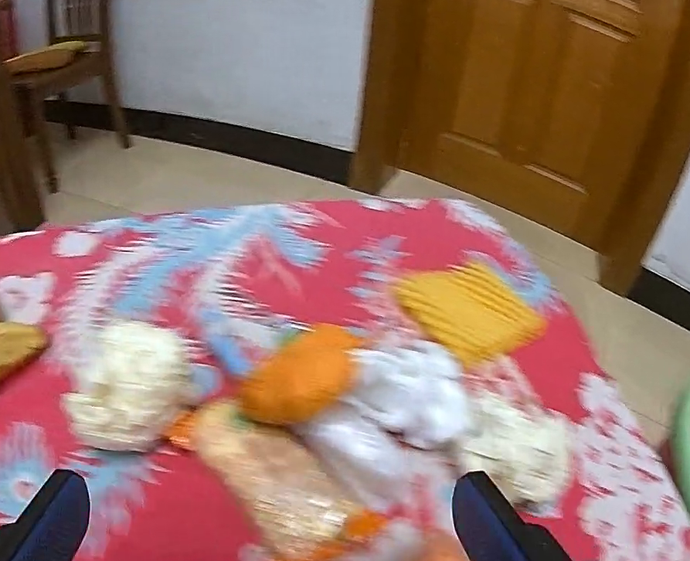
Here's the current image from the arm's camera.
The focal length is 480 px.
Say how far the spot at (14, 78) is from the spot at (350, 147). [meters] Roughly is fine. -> ~1.2 meters.
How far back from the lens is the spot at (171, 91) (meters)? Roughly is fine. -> ~1.6 meters.
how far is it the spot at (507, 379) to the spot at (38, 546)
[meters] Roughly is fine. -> ~0.3 meters.
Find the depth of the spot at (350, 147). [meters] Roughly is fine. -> ~1.5 meters.
